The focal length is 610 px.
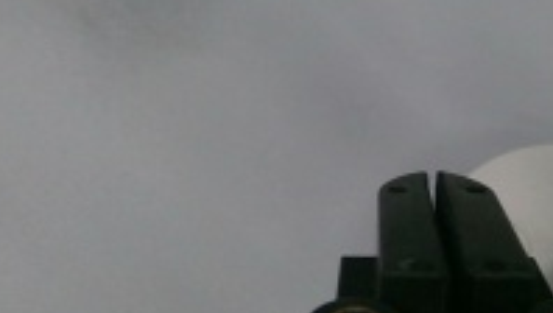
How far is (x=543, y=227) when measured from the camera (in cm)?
17.0

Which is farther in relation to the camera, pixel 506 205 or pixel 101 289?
pixel 101 289

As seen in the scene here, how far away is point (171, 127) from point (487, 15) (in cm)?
12.4

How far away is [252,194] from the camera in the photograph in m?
0.203

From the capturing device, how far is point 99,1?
0.744ft

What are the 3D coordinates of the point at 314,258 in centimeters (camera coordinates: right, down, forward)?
(1.3, 3.3, 19.5)

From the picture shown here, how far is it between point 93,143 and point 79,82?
23 mm

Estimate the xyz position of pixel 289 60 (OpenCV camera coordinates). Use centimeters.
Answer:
(0.5, -3.4, 21.9)

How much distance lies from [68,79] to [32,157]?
2.9cm

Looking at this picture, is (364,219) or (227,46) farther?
(227,46)

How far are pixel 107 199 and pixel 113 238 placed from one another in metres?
0.013

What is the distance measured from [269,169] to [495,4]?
0.360 feet

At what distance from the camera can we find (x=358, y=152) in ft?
0.680

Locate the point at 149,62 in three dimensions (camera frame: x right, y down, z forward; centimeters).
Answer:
(-4.3, -3.2, 21.9)

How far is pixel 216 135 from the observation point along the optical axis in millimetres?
210

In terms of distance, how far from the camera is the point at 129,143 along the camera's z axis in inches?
8.22

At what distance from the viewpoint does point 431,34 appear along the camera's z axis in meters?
0.223

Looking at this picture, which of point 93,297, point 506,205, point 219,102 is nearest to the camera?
point 506,205

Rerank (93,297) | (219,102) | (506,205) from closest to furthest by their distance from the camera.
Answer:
(506,205) → (93,297) → (219,102)

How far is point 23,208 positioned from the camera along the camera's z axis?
0.202 metres

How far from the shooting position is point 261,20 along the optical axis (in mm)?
224

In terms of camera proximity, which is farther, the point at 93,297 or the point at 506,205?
the point at 93,297

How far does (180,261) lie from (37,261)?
42 mm
